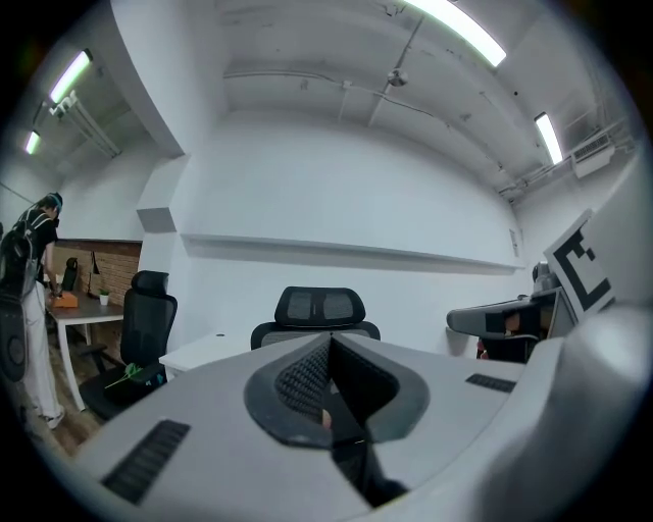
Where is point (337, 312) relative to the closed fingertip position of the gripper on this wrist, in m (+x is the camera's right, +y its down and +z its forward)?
(0.032, 0.157, 0.473)

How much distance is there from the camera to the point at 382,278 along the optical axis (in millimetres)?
1232

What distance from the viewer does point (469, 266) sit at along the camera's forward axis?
1.489 metres

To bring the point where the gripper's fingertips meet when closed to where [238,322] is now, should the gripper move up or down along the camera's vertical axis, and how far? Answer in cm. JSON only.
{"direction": "down", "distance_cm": 40.6}

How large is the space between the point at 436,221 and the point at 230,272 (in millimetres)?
1876

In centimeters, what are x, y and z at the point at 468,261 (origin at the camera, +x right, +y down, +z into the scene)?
(161.7, 2.9, 139.1)

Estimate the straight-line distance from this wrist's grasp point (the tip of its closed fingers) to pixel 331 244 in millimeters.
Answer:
988

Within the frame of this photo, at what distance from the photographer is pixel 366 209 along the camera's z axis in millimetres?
1177

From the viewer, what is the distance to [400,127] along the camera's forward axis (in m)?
1.379

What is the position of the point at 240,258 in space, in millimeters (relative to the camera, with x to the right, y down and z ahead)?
(-644, -4, 1055)

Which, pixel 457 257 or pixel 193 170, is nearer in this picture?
pixel 193 170

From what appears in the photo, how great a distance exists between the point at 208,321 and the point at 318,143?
175.3 centimetres

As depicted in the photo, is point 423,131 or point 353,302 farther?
point 423,131

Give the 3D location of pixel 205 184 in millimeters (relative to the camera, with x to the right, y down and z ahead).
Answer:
(-964, -597, 964)

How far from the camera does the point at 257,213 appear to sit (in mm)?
1007

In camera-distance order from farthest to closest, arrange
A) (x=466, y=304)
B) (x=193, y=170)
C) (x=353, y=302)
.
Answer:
(x=466, y=304) → (x=193, y=170) → (x=353, y=302)

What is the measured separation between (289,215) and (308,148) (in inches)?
27.58

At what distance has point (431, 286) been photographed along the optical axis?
1317mm

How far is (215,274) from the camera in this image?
999 mm

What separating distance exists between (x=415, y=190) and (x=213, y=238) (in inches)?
71.37

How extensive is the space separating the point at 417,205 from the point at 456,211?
2.095 ft

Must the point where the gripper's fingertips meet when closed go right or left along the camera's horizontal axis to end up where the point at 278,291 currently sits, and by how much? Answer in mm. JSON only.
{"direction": "left", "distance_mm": 361}

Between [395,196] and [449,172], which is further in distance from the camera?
[449,172]

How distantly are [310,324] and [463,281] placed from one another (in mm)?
1864

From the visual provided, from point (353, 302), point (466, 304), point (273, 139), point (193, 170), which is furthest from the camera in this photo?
point (466, 304)

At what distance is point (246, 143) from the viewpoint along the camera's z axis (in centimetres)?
109.1

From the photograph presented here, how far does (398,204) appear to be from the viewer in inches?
49.35
